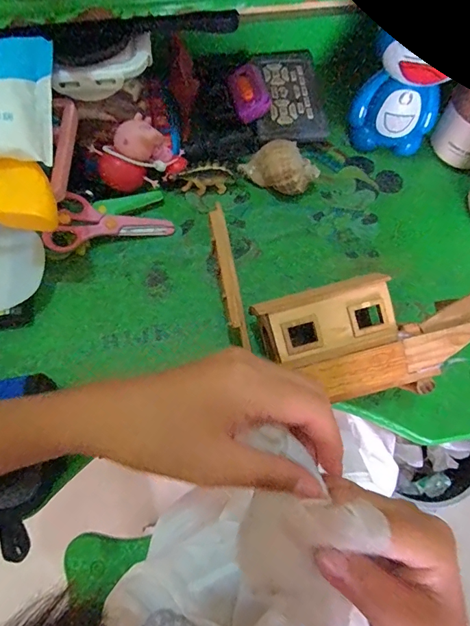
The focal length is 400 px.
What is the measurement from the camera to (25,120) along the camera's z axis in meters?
0.295

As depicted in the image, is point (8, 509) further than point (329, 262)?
No

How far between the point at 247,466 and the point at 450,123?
0.429 metres

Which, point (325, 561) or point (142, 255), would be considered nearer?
point (325, 561)

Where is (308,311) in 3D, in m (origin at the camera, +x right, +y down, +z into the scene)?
(0.056, -0.001, 0.301)

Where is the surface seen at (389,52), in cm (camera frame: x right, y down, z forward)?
(13.8, -23.4, 35.5)

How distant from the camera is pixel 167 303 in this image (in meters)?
0.389

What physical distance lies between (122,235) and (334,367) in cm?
24.3

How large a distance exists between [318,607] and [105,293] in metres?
0.360

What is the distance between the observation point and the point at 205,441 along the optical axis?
0.579 ft

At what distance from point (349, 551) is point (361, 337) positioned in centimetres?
16.3

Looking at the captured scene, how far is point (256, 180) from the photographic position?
0.424 meters

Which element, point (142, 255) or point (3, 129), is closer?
point (3, 129)

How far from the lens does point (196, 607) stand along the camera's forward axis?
40.1cm

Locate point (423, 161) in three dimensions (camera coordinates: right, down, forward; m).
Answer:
(0.214, -0.172, 0.451)

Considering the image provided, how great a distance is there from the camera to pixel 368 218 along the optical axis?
1.398 feet

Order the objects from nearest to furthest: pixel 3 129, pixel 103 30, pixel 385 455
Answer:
pixel 3 129, pixel 103 30, pixel 385 455

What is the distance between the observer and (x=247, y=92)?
43.2 cm

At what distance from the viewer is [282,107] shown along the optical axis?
0.447m

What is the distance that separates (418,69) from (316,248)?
7.18 inches

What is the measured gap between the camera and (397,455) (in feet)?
2.285

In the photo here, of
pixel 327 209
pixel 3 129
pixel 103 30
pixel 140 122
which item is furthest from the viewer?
pixel 327 209

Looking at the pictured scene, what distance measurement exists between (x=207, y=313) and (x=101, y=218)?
5.54 inches
